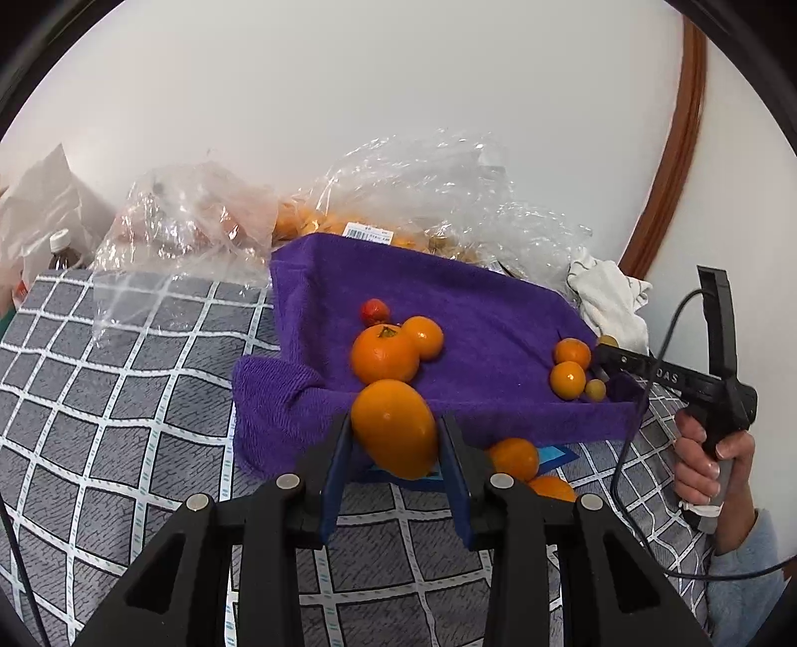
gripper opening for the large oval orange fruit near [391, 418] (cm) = 2.8
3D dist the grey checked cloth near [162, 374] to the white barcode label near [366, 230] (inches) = 10.7
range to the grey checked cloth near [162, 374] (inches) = 5.7
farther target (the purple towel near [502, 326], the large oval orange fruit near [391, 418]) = purple towel
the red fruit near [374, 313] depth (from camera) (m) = 0.231
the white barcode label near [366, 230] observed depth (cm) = 34.2
